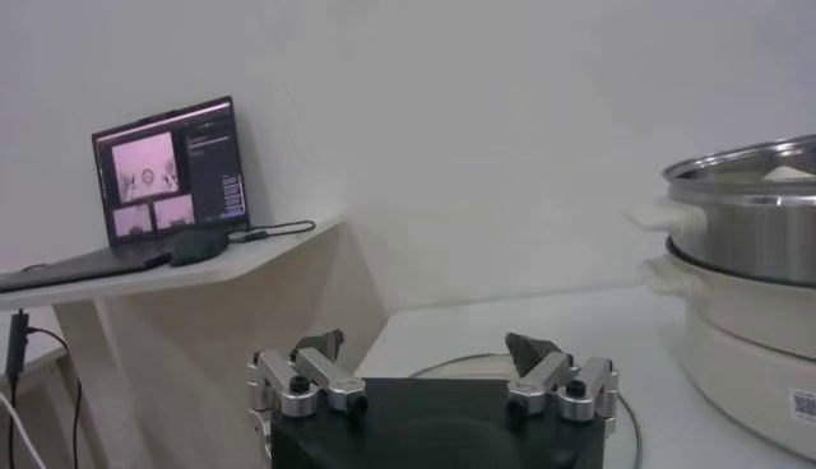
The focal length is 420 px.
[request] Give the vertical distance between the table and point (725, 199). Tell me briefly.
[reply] Point (725, 199) is 21.2 centimeters above the table.
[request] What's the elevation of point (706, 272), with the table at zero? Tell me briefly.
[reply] Relative to the table, the height of point (706, 272) is 14.8 centimeters.
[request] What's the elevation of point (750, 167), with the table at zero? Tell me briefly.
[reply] Relative to the table, the height of point (750, 167) is 20.2 centimeters.
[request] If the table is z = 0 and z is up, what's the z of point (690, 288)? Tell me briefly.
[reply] Relative to the table, the height of point (690, 288) is 13.0 centimeters.
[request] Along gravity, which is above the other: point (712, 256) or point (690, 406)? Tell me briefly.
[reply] The one that's higher is point (712, 256).
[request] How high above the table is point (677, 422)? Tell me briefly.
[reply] Point (677, 422) is 0.0 centimeters above the table.
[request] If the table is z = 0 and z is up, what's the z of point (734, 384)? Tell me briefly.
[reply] Measured up from the table, point (734, 384) is at 4.9 centimeters.
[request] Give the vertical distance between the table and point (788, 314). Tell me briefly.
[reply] Relative to the table, the height of point (788, 314) is 13.0 centimeters.
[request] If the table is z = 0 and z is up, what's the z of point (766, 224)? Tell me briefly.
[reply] Measured up from the table, point (766, 224) is at 19.5 centimeters.
